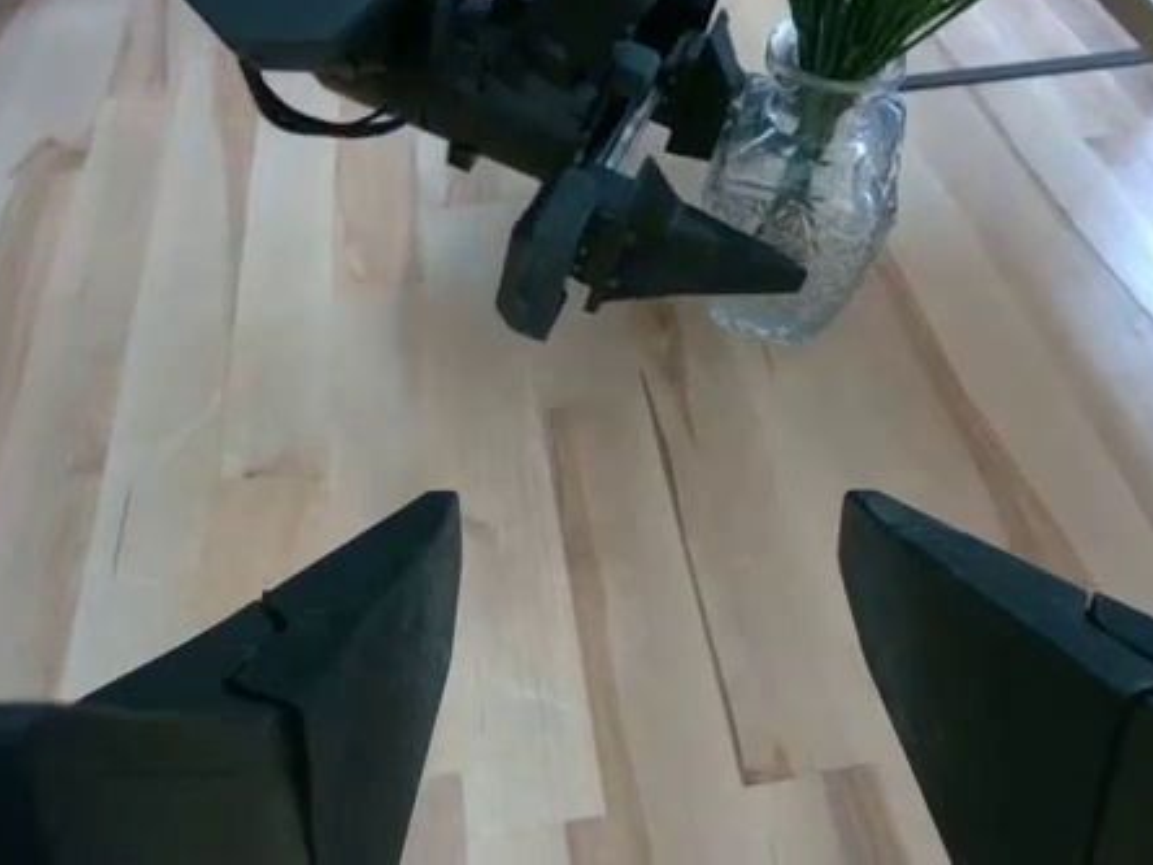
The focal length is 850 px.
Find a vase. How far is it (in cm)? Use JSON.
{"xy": [806, 164], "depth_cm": 28.6}
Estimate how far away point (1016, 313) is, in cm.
37.5
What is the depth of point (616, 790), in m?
0.264
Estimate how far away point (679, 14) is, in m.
0.342
